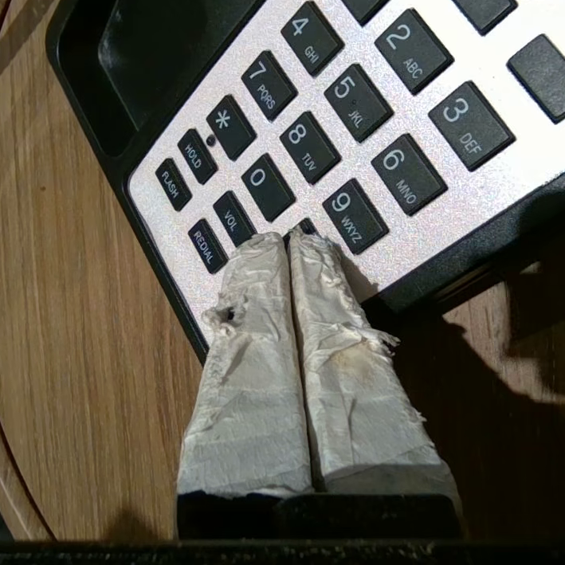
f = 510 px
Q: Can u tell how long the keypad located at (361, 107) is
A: Approximately 1.6 cm
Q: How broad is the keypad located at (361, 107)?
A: Approximately 1.0 cm
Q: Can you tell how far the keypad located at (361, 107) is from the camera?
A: Approximately 11.8 cm
